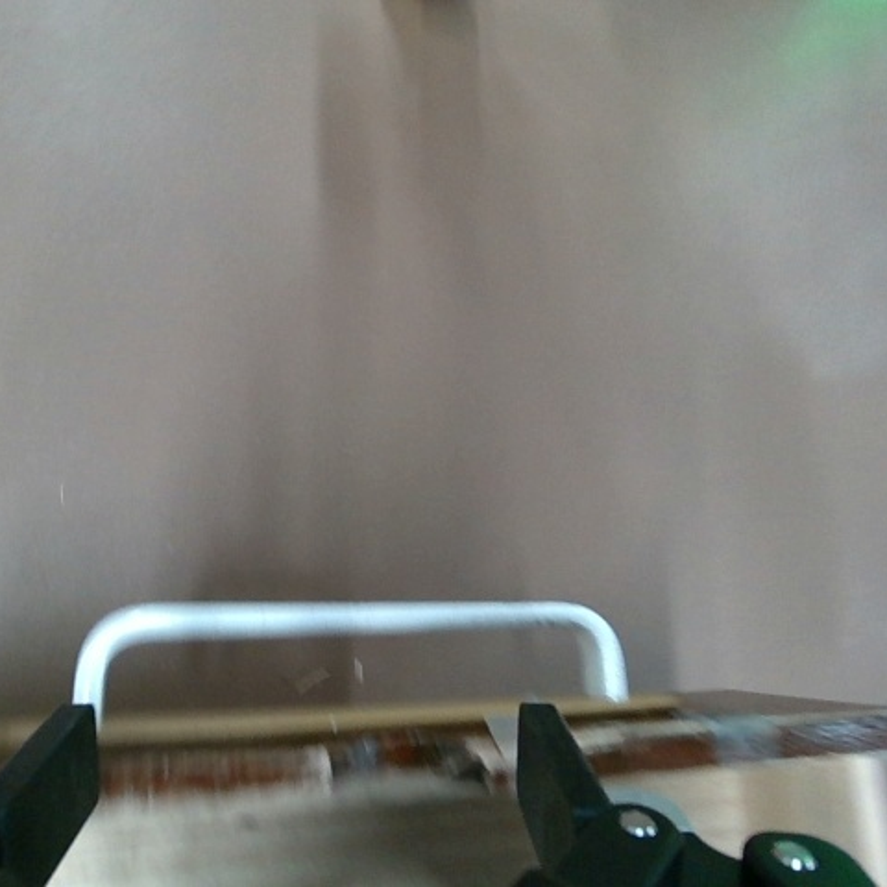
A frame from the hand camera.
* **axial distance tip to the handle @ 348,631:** 19.7 cm
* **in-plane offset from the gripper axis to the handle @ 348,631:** Right by 0.7 cm, down by 4.7 cm
